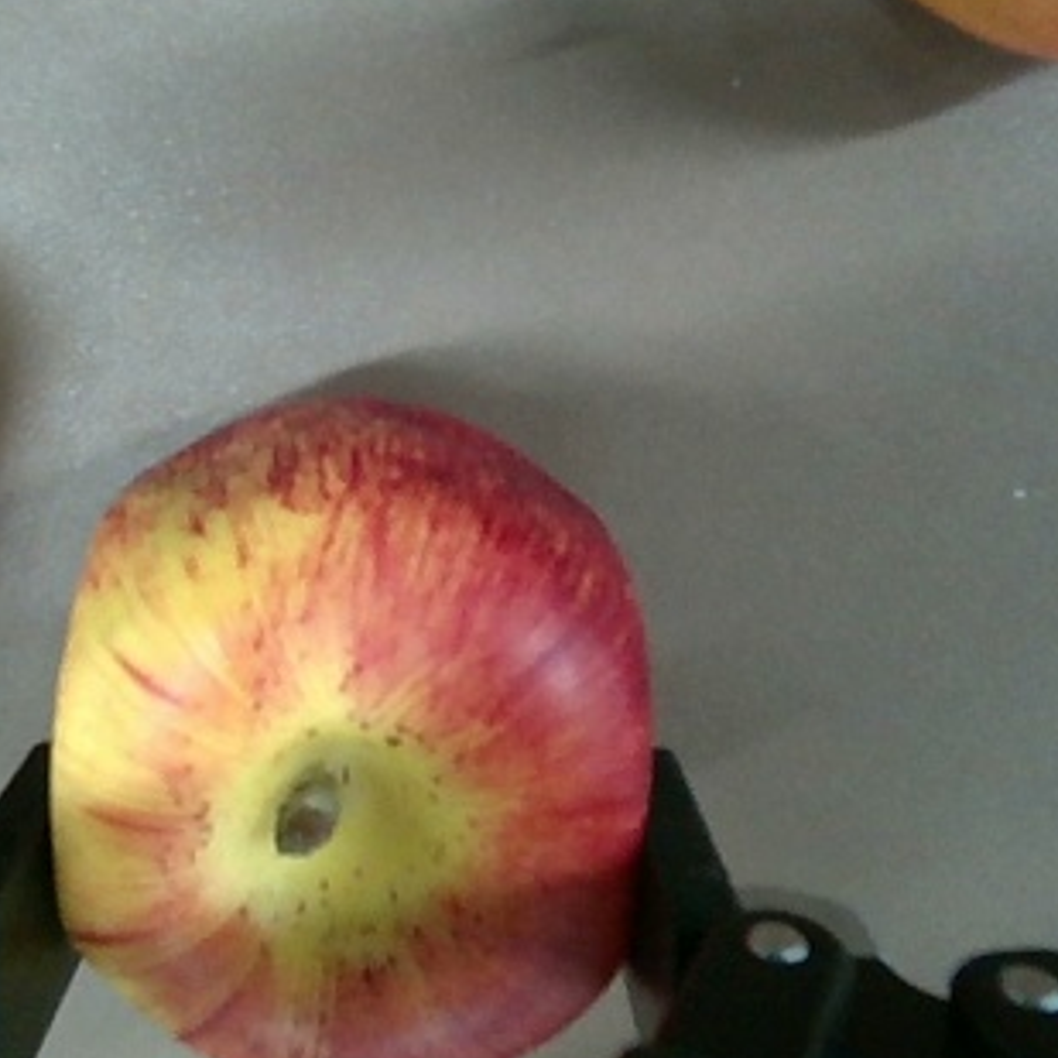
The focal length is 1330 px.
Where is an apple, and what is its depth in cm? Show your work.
Pixel: (350, 713)
Edges: (53, 746), (648, 746)
Apparent size = 648 - 53 = 595 px
True size ≈ 5.9 cm
Distance = focal length · true size / apparent size = 1330 · 5.9 / 595 = 13.2 cm
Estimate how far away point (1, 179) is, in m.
0.185
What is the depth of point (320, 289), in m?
0.186
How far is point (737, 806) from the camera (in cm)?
19.5
